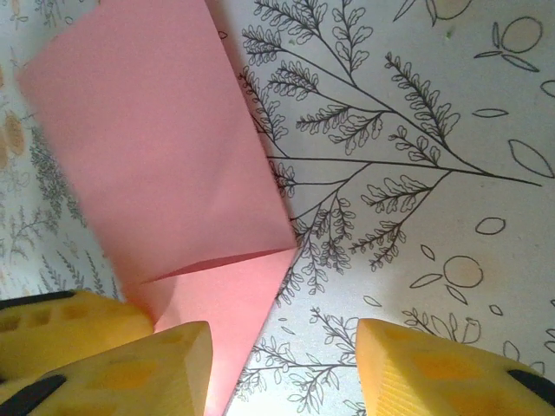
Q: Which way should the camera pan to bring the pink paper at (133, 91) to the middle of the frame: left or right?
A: left
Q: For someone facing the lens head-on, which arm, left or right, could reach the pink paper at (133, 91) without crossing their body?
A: right
